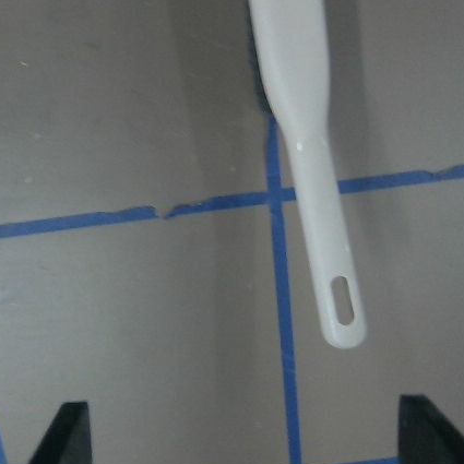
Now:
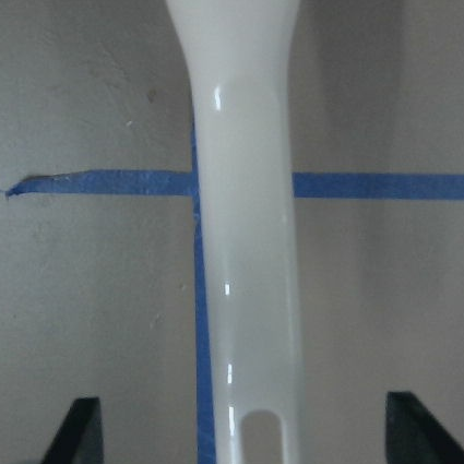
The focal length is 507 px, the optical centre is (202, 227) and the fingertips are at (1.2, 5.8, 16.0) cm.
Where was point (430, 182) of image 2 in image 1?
[392, 178]
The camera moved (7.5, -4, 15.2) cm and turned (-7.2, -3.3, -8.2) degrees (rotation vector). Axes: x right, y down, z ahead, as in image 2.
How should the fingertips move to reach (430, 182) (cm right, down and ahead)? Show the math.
In image 1: (392, 178)
Lens distortion: small
With the camera's turn undone = (392, 178) rotated by (7.2, 3.3, 8.2) degrees = (440, 142)
Parallax in y = 142 - 182 = -40 px
Pixels from centre = 142 - 227 = -85 px
Depth = (focal length * move down - pixels from centre * move ahead) / parallax = (507 * (-4) - (-85) * 15.2) / (-40) = (-2028 - (-1292)) / (-40) = -736 / (-40) = 18.4 cm
Right of the camera = (x - centre x) * depth / focal length = (430 - 202) * 18.4 / 507 = 8.3 cm
Down from the camera = (y - centre y) * depth / focal length = (182 - 227) * 18.4 / 507 = -1.6 cm
From the fingertips = (right, down, depth) - fingertips = (8.3, -1.6, 18.4) - (1.2, 5.8, 16.0) = (7.1, -7.4, 2.4) cm
Between the fingers? no
